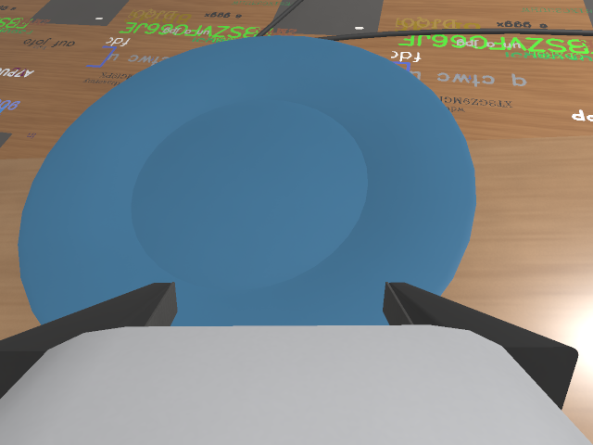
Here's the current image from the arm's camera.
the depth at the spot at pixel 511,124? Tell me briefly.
Approximately 8.1 in.
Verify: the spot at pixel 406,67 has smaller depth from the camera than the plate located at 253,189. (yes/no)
No
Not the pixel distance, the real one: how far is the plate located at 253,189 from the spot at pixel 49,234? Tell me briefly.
My estimate is 4.0 in.
